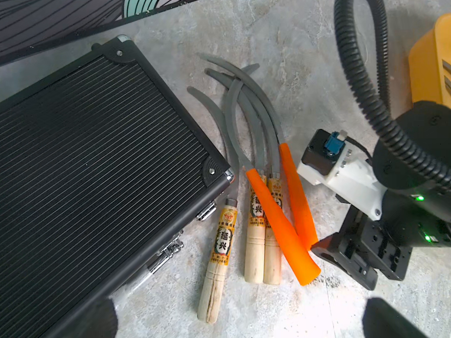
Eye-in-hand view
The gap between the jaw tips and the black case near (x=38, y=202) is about 24 centimetres.
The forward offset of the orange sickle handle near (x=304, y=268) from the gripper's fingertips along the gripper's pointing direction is 15 centimetres.
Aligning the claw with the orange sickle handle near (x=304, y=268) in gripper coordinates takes 8 centimetres to the right and 15 centimetres down.
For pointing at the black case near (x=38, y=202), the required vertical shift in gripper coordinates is down.
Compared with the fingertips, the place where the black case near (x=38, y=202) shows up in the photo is higher.
